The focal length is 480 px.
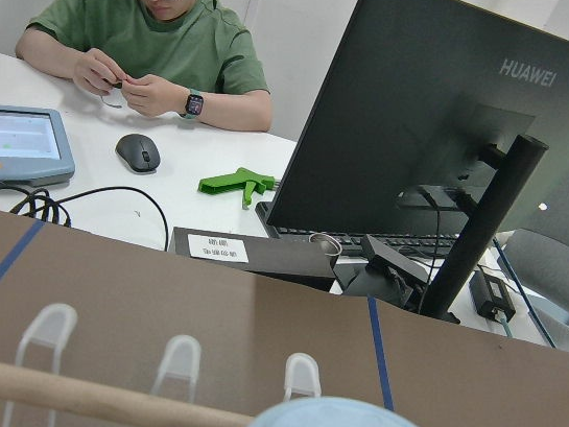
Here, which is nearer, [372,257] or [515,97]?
[515,97]

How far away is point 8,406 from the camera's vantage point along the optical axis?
349 mm

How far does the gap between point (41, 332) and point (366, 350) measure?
1.219 feet

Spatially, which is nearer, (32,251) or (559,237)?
(32,251)

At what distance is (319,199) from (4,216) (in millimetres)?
363

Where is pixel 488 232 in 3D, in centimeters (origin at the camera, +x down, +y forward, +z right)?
(2.5, 63.6, 26.8)

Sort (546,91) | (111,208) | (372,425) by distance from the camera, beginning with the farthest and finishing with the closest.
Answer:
(111,208) → (546,91) → (372,425)

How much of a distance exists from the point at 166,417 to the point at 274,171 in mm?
864

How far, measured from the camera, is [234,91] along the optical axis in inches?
48.20

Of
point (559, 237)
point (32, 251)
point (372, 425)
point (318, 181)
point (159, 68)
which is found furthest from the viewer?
point (559, 237)

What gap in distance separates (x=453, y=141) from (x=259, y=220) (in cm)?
37.8

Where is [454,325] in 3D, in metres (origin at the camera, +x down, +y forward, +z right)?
(0.144, 0.620, 0.219)

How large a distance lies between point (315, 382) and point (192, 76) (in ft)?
3.554

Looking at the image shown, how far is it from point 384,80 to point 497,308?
1.622ft

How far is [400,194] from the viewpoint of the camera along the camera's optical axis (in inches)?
25.93

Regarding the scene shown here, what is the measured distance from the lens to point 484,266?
968 millimetres

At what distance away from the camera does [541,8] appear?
1644 millimetres

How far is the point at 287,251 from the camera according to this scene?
0.705 metres

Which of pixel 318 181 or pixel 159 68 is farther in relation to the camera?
pixel 159 68

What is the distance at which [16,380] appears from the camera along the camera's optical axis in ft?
0.658

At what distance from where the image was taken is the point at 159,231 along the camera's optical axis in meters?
0.758

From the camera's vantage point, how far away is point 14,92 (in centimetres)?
98.0

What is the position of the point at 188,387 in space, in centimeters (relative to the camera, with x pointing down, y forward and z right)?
(15.3, 42.2, -8.4)
